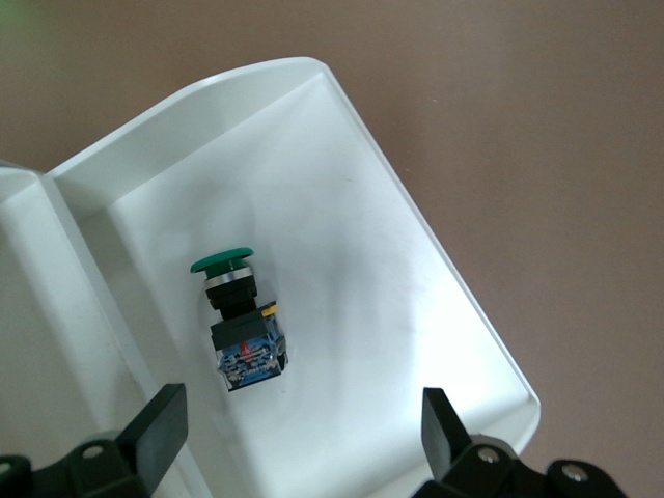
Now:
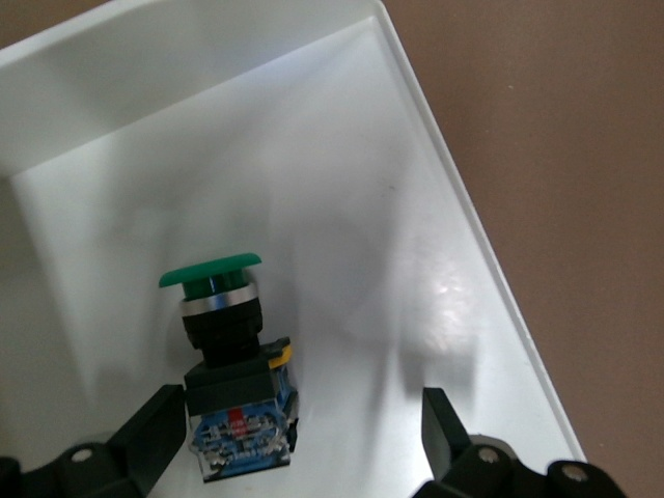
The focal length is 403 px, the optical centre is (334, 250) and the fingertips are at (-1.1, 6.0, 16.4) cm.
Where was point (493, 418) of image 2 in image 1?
[438, 341]
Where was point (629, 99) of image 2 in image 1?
[519, 97]
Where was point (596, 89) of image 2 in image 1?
[495, 93]
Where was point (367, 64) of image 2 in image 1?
[322, 105]
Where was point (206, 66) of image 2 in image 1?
[213, 126]
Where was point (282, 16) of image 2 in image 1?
[260, 87]
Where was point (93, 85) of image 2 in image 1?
[151, 148]
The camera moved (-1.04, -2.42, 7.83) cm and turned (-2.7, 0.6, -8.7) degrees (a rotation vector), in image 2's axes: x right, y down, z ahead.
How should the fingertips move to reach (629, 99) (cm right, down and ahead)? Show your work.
Same point in image 1: (519, 97)
Lens distortion: small
Corrected for the turn = (519, 97) rotated by (2.7, -0.6, 8.7) degrees = (540, 106)
Disparity in x = 540 - 629 = -89 px
Pixels from centre = 540 - 334 = 206 px
Depth = (focal length · move right - pixels from centre · move ahead) / disparity = (403 · (-1.04) - 206 · 7.83) / (-89) = (-419.12 - 1612.98) / (-89) = -2032.1 / (-89) = 22.8 cm
Right of the camera ≈ 16.9 cm
Down from the camera ≈ -8.7 cm
Offset = (right, down, depth) - fingertips = (16.9, -8.7, 22.8) - (-1.1, 6.0, 16.4) = (18.0, -14.7, 6.4) cm
Would the fingertips close on that exact spot? no
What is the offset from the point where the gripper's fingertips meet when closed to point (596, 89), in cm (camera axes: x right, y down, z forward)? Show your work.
Same point in image 1: (495, 93)
Lens distortion: small
Corrected for the turn = (495, 93) rotated by (2.7, -0.6, 8.7) degrees = (517, 98)
Disparity in x = 517 - 596 = -79 px
Pixels from centre = 517 - 334 = 183 px
Depth = (focal length · move right - pixels from centre · move ahead) / disparity = (403 · (-1.04) - 183 · 7.83) / (-79) = (-419.12 - 1432.89) / (-79) = -1852.01 / (-79) = 23.4 cm
Right of the camera ≈ 15.4 cm
Down from the camera ≈ -9.5 cm
Offset = (right, down, depth) - fingertips = (15.4, -9.5, 23.4) - (-1.1, 6.0, 16.4) = (16.5, -15.5, 7.0) cm
Would the fingertips close on that exact spot? no
